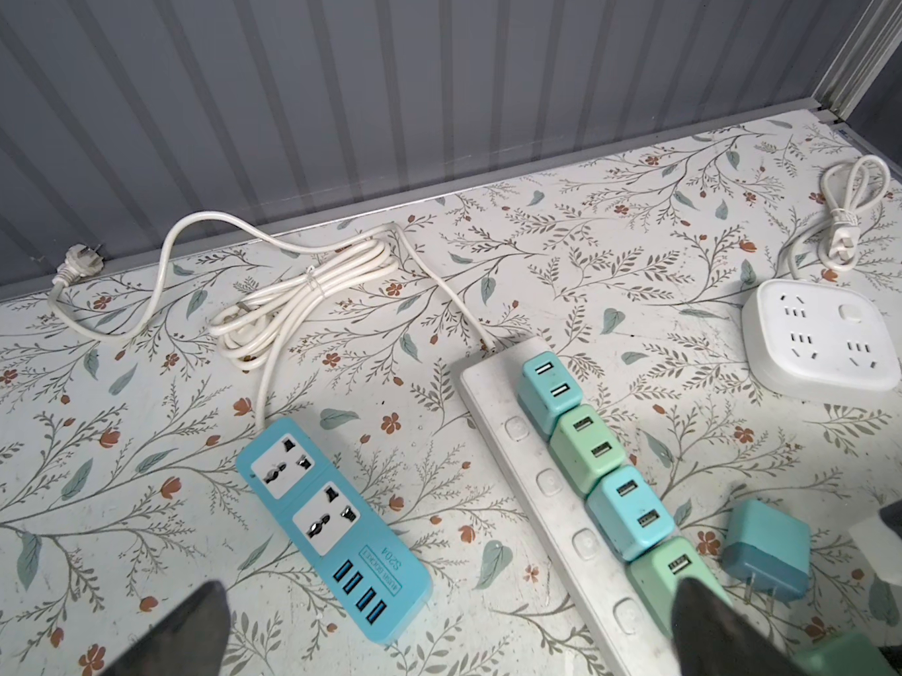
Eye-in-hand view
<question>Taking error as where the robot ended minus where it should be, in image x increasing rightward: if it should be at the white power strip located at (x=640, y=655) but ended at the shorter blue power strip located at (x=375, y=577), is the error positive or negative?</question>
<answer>negative</answer>
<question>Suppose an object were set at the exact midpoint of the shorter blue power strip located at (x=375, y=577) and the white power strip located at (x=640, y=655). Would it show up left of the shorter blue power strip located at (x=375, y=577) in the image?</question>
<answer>no</answer>
